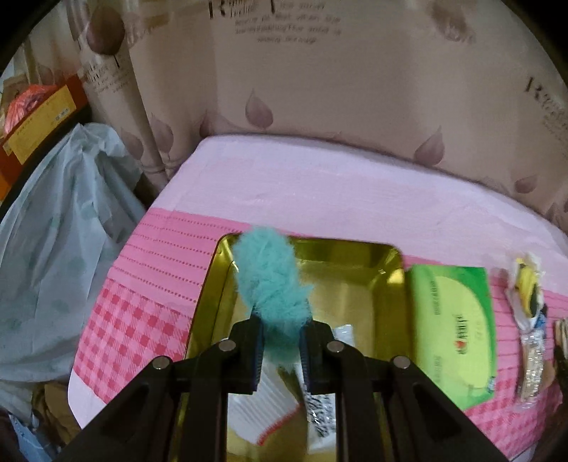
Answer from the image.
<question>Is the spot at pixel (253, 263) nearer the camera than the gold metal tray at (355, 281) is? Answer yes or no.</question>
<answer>Yes.</answer>
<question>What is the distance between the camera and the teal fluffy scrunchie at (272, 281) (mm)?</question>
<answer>108 mm.</answer>
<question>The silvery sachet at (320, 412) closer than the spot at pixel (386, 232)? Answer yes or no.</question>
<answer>Yes.</answer>
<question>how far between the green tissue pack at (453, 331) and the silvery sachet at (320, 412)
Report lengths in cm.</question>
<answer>12.2 cm.</answer>
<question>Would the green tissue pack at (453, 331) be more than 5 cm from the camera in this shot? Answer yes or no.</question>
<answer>Yes.</answer>
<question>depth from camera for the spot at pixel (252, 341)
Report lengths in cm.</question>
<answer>8.0 cm.</answer>
